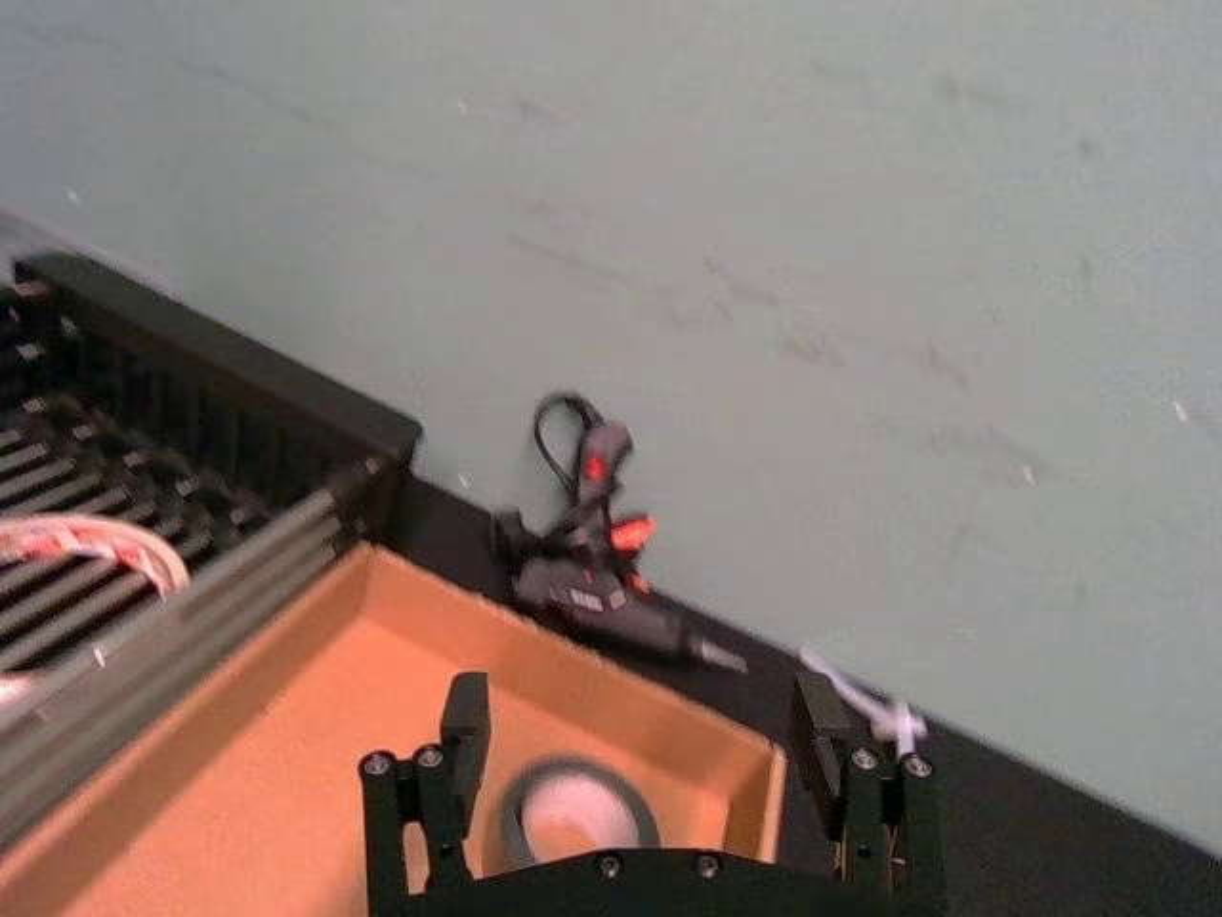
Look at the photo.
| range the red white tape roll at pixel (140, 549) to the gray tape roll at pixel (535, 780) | 190 mm |
